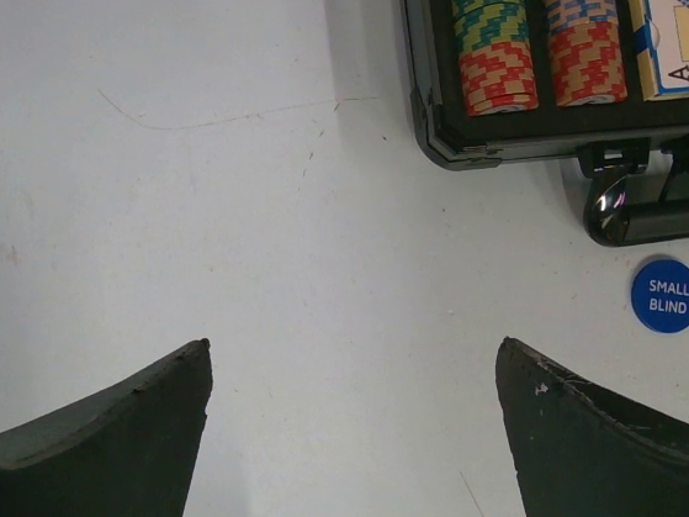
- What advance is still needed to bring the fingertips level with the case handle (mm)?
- around 153 millimeters
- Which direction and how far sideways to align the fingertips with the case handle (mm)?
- right: 164 millimeters
